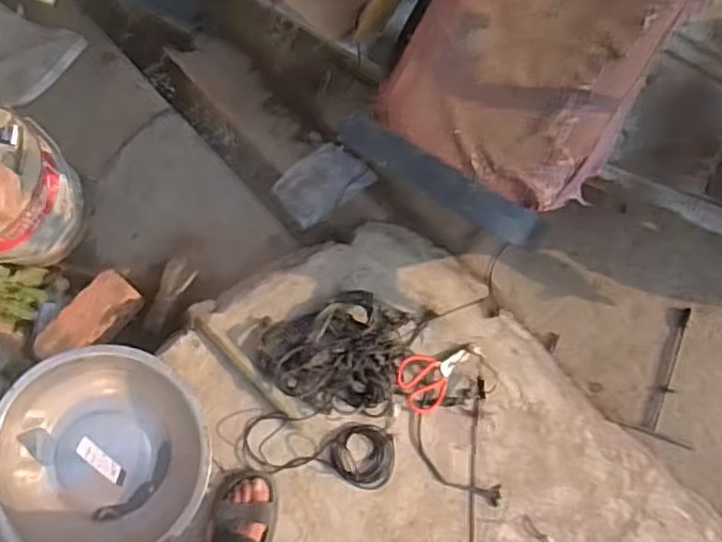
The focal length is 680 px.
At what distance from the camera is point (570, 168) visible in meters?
1.01

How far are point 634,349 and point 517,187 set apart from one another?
2.199 ft

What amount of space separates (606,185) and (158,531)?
1.11 meters

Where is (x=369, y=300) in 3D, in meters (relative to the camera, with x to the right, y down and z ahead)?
(0.014, 0.060, 1.416)

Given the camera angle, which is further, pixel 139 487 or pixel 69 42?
pixel 69 42

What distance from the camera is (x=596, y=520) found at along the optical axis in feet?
4.56

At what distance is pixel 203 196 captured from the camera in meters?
1.62

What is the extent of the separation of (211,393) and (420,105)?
0.70 metres

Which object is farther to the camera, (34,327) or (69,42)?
(69,42)

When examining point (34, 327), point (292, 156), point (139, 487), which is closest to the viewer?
point (139, 487)

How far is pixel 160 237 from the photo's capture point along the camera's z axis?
5.261 feet

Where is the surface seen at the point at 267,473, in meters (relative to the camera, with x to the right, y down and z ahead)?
(-0.184, 0.386, 1.306)

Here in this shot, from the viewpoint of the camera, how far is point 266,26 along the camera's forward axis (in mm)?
1552

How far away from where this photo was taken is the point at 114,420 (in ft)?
4.20

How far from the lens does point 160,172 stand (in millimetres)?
1609

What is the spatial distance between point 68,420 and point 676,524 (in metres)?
1.21

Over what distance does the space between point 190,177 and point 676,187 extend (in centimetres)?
106.5

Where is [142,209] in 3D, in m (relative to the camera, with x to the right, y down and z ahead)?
(-0.531, -0.149, 1.602)

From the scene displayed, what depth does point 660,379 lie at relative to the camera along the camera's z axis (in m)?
1.51

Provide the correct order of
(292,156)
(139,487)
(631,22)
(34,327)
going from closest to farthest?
(631,22)
(139,487)
(34,327)
(292,156)

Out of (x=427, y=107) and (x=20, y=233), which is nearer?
(x=427, y=107)

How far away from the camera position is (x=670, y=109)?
1347 millimetres

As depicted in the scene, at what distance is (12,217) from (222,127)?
567 millimetres
